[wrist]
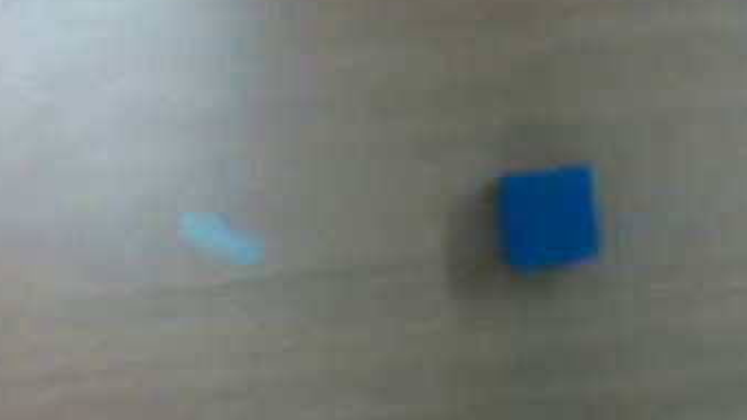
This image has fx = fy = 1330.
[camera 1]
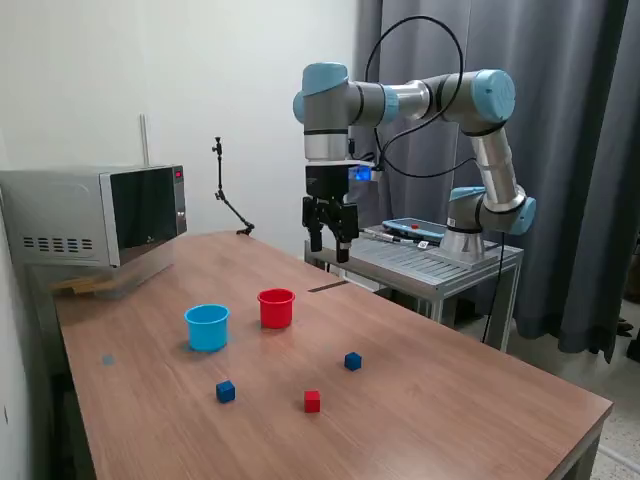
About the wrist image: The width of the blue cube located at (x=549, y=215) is three centimetres.
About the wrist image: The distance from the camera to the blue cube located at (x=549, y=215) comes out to thirty-seven centimetres.
